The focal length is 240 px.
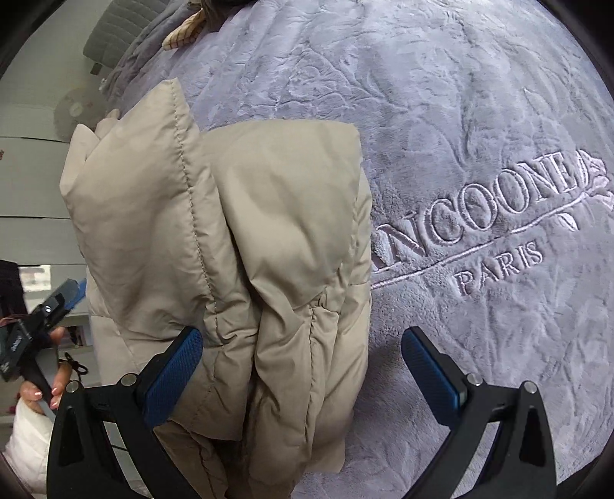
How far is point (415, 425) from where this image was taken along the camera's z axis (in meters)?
0.12

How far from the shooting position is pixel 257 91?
21.9 centimetres

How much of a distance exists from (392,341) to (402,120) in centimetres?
15.9

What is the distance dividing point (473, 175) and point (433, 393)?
0.14m

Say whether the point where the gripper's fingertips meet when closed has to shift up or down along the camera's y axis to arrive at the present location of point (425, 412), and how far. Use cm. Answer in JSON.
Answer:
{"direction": "down", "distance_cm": 6.1}

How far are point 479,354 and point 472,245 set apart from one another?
0.230 feet

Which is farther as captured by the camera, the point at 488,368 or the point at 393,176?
the point at 393,176

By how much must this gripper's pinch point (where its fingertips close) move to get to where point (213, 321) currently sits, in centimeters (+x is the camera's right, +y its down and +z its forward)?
(-4.5, -0.8, -2.1)

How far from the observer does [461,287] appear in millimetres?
122

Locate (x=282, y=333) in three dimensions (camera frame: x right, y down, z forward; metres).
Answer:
(-0.009, 0.031, 0.105)

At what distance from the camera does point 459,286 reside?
12.3cm

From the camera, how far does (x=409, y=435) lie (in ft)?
0.39

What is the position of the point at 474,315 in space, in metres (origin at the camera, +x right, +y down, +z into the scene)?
(0.107, 0.031, 0.115)

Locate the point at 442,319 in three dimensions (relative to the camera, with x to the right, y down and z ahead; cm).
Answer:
(8.7, 3.4, 12.6)

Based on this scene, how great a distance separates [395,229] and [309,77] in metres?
0.18

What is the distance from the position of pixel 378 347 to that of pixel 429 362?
5.8 centimetres

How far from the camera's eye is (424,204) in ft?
0.45

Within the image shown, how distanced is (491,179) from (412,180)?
5.9 centimetres

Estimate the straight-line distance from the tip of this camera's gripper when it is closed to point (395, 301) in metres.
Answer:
0.06

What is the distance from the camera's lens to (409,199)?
14.4 cm

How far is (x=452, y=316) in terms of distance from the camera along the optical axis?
0.12 meters

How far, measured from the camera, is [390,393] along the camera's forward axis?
13.0 centimetres

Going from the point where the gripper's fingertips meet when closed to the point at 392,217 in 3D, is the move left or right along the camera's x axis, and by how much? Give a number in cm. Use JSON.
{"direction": "right", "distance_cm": 6.0}
